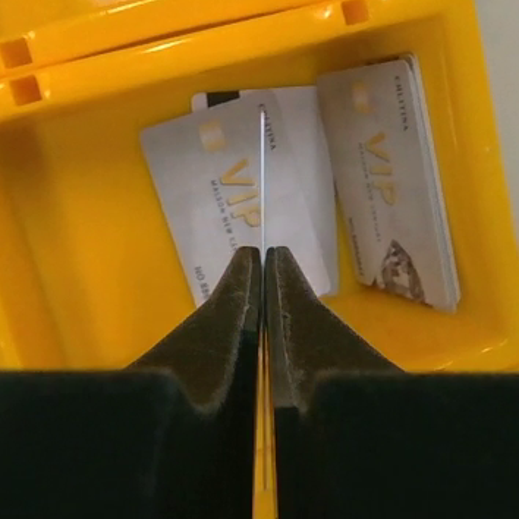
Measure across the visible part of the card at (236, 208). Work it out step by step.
Physical size ≈ 5.2 cm
Endpoints: (171, 231), (299, 188)
Size in the image = √((299 - 171)² + (231 - 188)²) = 135 px
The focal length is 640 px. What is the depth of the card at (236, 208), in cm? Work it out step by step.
Depth = focal length · physical size / size in the image = 640 · 5.2 / 135 = 24.7 cm
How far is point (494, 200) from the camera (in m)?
0.19
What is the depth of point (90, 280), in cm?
24.4
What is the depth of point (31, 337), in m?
0.22
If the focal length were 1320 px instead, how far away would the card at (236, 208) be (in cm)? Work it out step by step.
Depth = focal length · physical size / size in the image = 1320 · 5.2 / 135 = 50.8 cm
